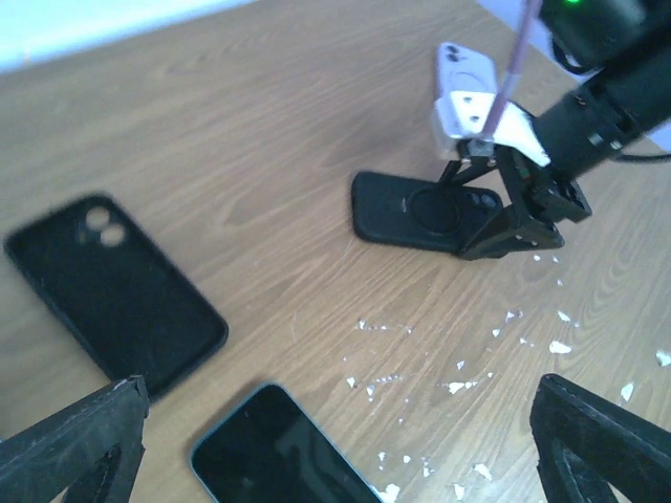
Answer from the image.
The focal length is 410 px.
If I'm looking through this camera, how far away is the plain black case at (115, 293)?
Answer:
0.275 m, roughly.
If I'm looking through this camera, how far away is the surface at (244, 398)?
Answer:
0.270 m, roughly.
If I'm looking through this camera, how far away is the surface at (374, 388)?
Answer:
0.297 m, roughly.
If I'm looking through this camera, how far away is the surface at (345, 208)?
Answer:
0.370 m, roughly.
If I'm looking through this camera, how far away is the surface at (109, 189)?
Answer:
0.316 m, roughly.
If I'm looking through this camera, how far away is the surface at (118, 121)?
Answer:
0.348 m, roughly.
